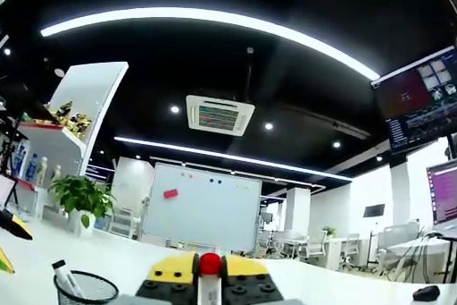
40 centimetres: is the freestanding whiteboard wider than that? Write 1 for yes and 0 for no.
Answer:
1
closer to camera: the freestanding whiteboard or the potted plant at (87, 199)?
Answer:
the potted plant
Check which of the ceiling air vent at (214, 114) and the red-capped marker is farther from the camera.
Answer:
the ceiling air vent
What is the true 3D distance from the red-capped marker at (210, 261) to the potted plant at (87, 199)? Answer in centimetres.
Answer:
roughly 88.5 centimetres
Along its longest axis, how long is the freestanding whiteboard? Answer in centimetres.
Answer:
roughly 87.0 centimetres
